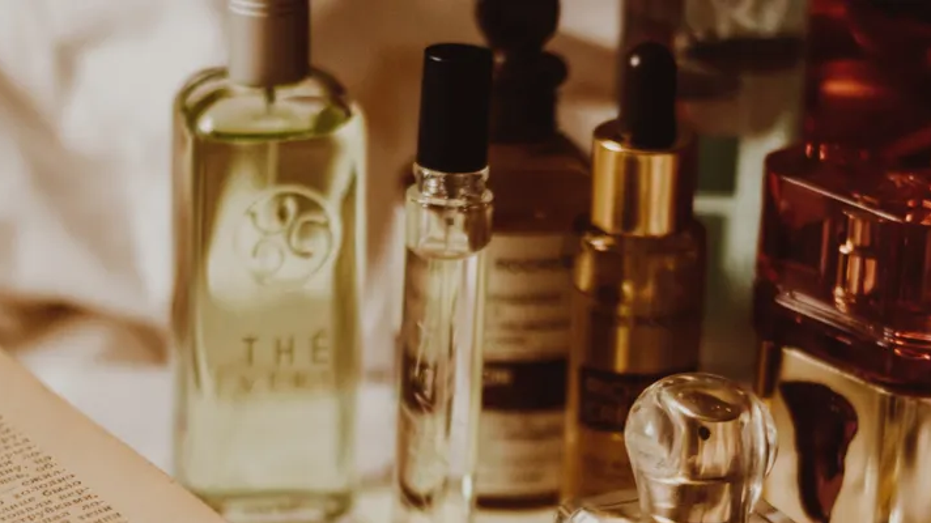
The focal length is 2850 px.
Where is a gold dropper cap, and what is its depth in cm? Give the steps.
Location: (643, 153)
Edges: (637, 234), (653, 43)
Size in the image = sqrt((653 - 637)**2 + (234 - 43)**2) = 192 px
Actual size ~ 4.5 cm
Depth = focal length * actual size / size in the image = 2850 * 4.5 / 192 = 66.8 cm
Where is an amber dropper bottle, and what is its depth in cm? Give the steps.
Location: (632, 275)
Edges: (600, 492), (663, 46)
Size in the image = sqrt((663 - 600)**2 + (492 - 46)**2) = 450 px
Actual size ~ 10.8 cm
Depth = focal length * actual size / size in the image = 2850 * 10.8 / 450 = 68.4 cm
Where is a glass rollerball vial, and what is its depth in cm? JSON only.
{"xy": [441, 341], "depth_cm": 66.0}
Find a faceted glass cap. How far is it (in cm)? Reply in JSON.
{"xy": [698, 453], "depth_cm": 60.6}
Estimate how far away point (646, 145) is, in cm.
66.3
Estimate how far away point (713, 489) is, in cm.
61.1
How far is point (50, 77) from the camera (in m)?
0.796
